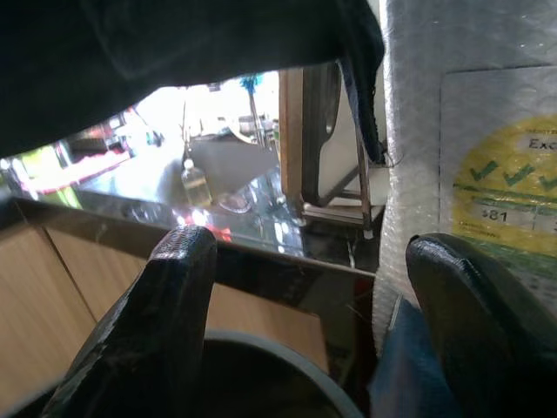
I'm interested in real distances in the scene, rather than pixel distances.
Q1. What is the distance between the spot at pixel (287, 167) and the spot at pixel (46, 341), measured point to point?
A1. 109.5 cm

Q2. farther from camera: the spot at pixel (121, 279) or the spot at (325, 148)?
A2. the spot at pixel (121, 279)

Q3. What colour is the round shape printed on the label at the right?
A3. The round shape is yellow.

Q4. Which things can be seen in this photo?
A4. There are two black gripper fingers, bubble wrap with a printed label, a dark countertop with a bottle on it, wood-coloured cabinet fronts, and dark material at the top.

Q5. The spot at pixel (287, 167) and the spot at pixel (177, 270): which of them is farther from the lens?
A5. the spot at pixel (287, 167)

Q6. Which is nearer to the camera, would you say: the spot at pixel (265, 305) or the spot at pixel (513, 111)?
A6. the spot at pixel (513, 111)

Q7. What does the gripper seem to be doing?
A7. Reaching toward bubble-wrap packaging

